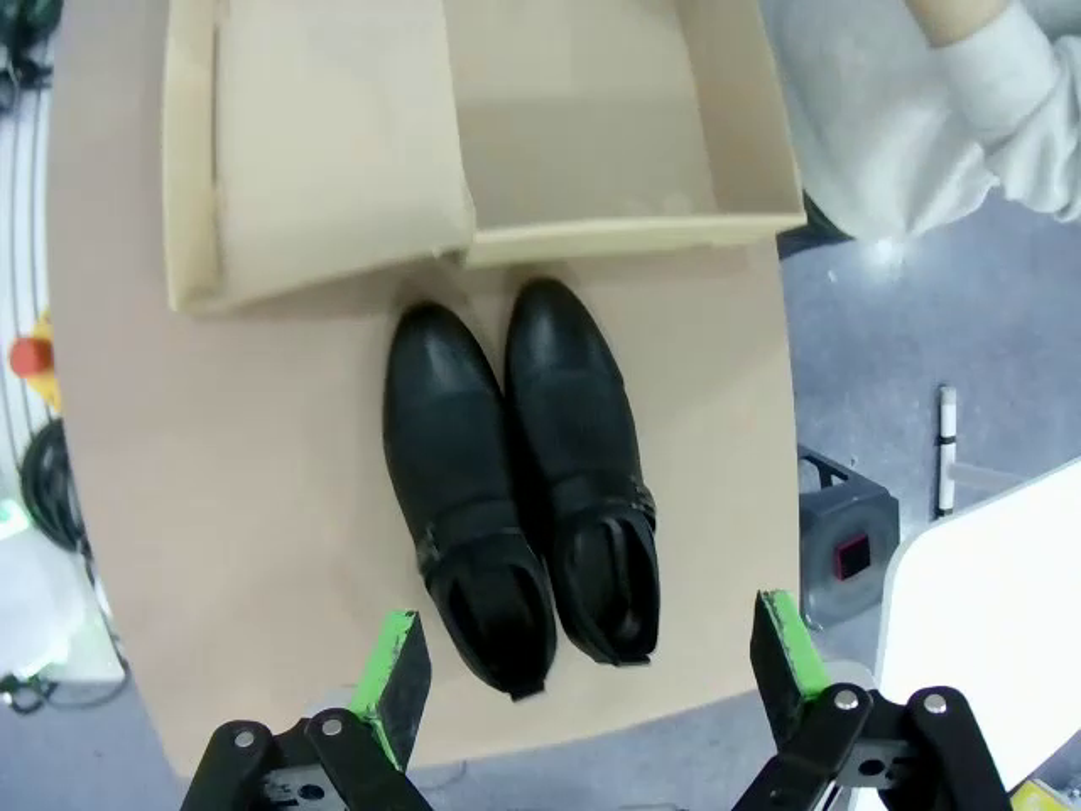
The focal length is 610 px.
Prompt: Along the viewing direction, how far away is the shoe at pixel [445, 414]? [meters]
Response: 0.388 m.

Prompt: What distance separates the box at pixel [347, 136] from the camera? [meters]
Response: 0.326 m.

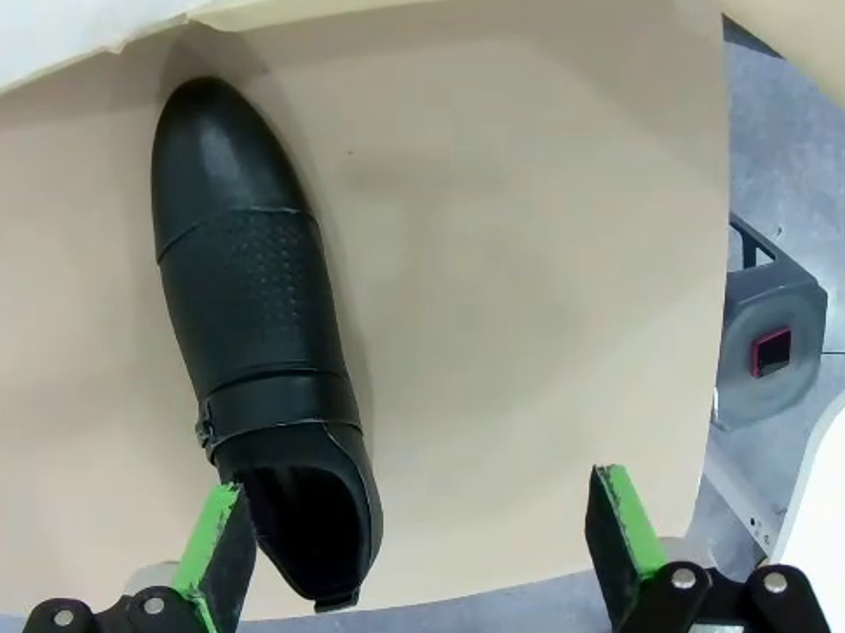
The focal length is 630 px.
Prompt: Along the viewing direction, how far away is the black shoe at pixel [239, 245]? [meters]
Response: 0.282 m.

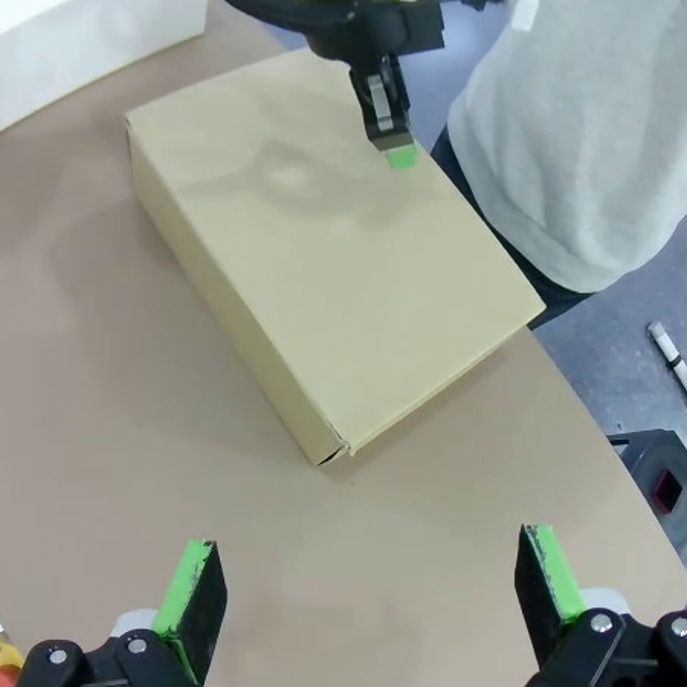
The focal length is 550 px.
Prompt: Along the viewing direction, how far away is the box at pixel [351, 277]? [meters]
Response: 0.411 m.

